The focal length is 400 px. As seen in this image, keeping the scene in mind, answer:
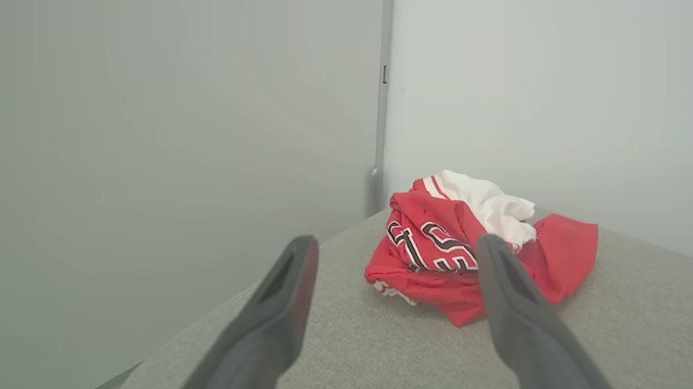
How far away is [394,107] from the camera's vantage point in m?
0.891

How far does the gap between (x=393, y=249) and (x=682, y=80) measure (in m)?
0.535

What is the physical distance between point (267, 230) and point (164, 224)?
0.605 feet

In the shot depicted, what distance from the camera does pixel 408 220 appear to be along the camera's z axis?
0.345 meters

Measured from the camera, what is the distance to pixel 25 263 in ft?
1.549

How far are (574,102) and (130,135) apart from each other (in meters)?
0.652

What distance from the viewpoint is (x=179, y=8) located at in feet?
1.743

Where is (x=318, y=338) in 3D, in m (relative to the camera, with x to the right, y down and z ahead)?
(-0.021, 0.110, 0.309)

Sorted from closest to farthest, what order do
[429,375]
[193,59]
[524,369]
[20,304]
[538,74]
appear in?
1. [524,369]
2. [429,375]
3. [20,304]
4. [193,59]
5. [538,74]

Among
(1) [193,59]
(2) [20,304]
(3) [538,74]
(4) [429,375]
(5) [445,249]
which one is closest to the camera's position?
(4) [429,375]

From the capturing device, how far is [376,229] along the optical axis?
1.538ft

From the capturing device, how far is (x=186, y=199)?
0.606 metres

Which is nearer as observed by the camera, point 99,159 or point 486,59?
point 99,159

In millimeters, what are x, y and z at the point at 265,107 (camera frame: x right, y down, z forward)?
(-124, -134, 662)

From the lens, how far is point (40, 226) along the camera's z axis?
47.5cm

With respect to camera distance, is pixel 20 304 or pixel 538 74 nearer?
pixel 20 304

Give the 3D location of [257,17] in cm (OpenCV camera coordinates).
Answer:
(-12.3, -25.1, 61.0)

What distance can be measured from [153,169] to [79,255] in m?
0.131

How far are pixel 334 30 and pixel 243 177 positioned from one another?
0.979 ft

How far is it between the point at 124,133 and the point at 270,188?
0.245 m

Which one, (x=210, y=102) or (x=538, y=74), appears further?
(x=538, y=74)

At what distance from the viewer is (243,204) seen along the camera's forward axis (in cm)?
68.3

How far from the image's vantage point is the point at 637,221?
24.09 inches
